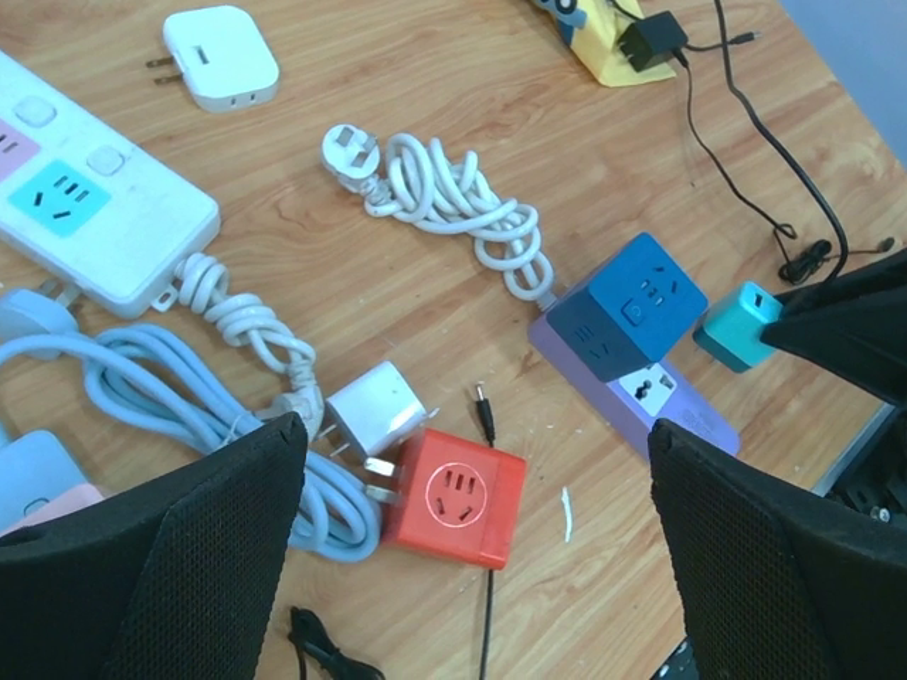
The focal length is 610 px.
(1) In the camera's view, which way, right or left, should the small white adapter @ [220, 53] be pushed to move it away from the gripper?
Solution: left
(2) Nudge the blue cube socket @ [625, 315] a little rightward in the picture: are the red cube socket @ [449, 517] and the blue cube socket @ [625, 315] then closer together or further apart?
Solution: further apart
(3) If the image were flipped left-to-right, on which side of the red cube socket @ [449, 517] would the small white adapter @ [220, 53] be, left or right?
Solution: right
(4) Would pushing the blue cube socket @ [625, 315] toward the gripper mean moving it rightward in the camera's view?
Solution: no
